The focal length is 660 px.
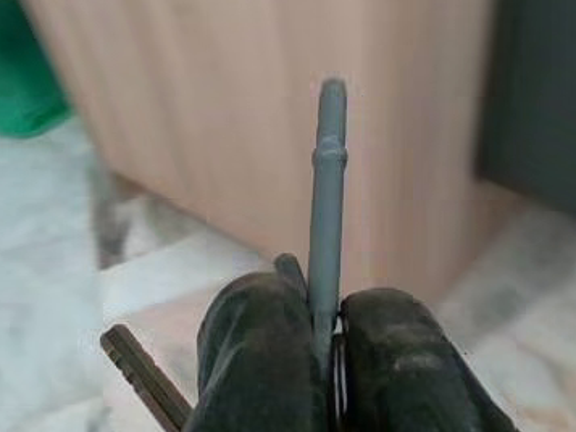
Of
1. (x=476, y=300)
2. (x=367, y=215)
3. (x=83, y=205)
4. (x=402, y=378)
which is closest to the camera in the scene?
(x=402, y=378)

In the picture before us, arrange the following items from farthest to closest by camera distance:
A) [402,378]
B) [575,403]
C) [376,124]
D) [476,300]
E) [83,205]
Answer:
[83,205] → [476,300] → [575,403] → [376,124] → [402,378]

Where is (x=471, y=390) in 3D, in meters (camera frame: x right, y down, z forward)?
(0.019, 0.018, 0.066)

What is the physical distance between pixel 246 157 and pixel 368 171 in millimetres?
191

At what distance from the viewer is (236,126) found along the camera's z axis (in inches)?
29.22

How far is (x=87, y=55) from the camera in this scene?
34.23 inches

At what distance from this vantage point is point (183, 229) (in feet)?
3.47

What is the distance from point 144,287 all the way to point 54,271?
0.529 feet

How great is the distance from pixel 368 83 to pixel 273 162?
8.26 inches

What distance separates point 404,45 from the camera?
1.772ft

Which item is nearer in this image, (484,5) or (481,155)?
(484,5)

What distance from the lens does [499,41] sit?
633 mm

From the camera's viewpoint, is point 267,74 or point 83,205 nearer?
point 267,74

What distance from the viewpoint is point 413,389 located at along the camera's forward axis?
0.06 meters

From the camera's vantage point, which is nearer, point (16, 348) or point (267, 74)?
point (267, 74)

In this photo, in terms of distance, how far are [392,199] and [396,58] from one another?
15.3 centimetres

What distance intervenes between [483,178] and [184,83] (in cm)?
36.0

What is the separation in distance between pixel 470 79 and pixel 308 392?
2.103 ft

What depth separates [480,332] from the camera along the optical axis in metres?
0.85

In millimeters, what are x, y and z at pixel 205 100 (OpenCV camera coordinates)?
(-92, -129, 752)

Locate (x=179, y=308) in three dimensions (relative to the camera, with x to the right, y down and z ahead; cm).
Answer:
(-15.7, 13.6, 94.8)

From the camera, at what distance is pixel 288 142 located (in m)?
0.69

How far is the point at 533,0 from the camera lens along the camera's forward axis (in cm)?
58.5
